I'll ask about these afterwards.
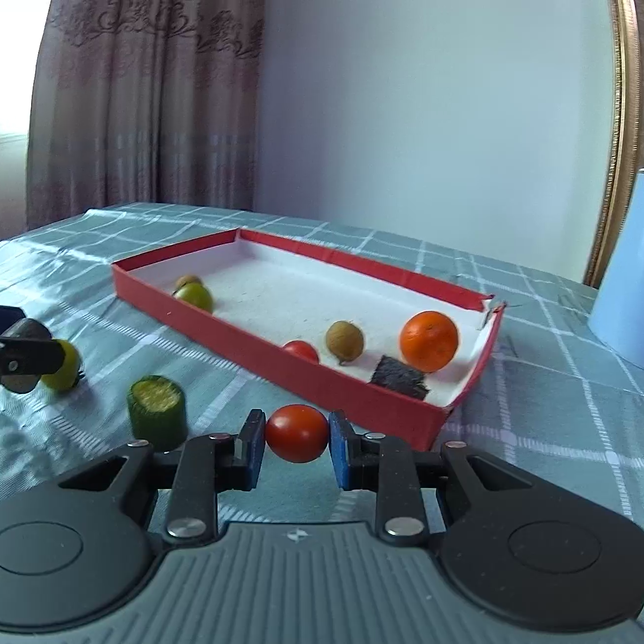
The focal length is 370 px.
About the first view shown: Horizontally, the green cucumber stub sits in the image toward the left.
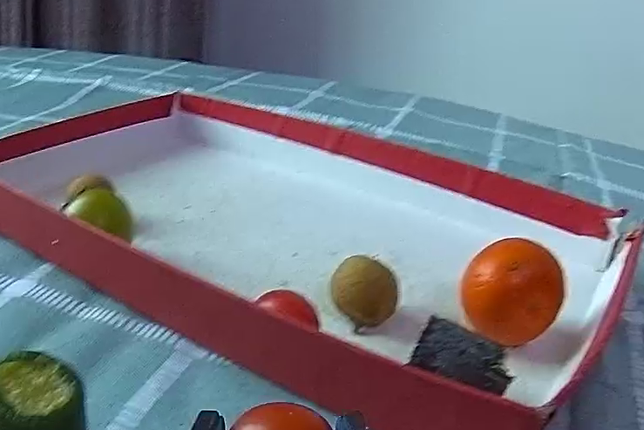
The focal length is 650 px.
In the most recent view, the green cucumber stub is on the left.
